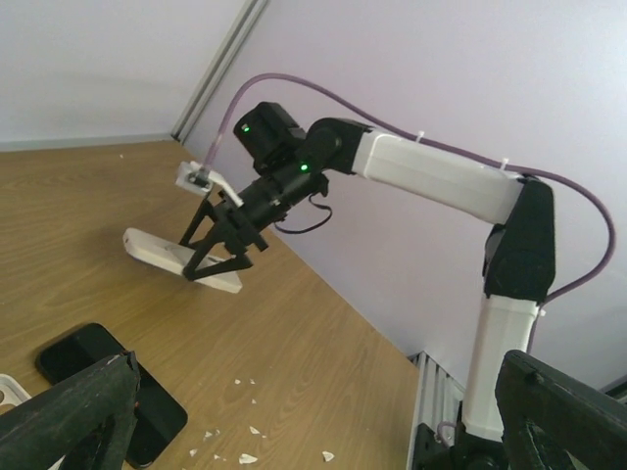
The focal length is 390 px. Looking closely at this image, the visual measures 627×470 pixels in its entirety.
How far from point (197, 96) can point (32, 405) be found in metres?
0.847

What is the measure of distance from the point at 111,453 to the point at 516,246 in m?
0.406

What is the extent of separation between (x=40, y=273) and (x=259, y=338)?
28.2 centimetres

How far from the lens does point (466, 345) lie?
80.5cm

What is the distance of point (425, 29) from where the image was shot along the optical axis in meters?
0.667

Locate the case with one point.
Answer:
[162, 257]

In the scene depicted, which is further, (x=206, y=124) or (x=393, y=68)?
(x=206, y=124)

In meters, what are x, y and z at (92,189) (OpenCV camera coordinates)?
(-0.320, -0.072, 0.556)

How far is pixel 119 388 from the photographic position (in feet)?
0.288

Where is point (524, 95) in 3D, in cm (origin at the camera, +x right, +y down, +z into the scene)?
(36.0, -24.4, 64.5)

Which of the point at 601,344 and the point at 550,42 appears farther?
the point at 601,344

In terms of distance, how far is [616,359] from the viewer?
0.704 metres

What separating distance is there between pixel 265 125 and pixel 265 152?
0.033 m

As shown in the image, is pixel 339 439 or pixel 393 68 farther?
pixel 393 68

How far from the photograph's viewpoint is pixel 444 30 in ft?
2.158

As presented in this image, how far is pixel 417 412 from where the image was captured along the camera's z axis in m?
0.674

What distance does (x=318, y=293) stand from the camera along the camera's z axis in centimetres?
74.5

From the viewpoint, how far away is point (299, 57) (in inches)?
29.57
